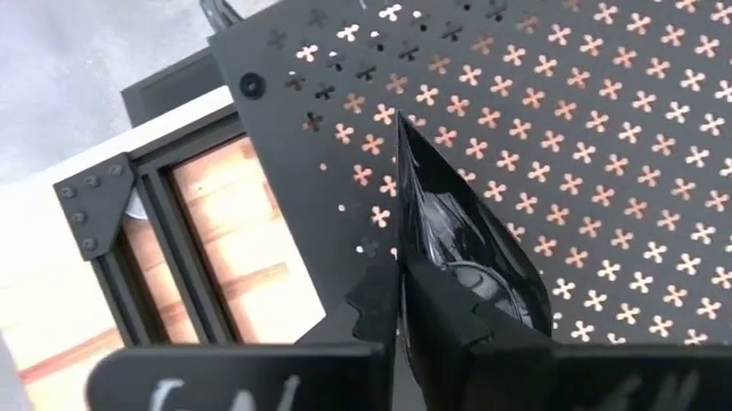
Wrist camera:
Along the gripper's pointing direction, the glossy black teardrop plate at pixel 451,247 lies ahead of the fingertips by 11 millimetres.
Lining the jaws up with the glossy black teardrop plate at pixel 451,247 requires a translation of 16 millimetres to the right and 3 millimetres up.
